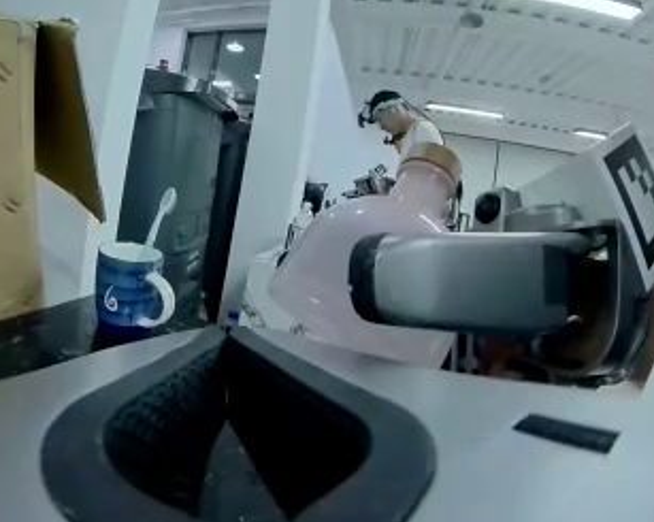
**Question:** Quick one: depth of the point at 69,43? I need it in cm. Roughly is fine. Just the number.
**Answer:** 16

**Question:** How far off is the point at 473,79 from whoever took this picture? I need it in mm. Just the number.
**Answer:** 4121

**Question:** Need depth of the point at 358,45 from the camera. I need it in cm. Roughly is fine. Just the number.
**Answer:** 353

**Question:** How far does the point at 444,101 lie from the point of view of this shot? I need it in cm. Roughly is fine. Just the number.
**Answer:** 418

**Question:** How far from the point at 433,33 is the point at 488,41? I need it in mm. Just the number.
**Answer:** 641

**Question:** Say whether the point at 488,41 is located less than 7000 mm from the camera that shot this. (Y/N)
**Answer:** Y

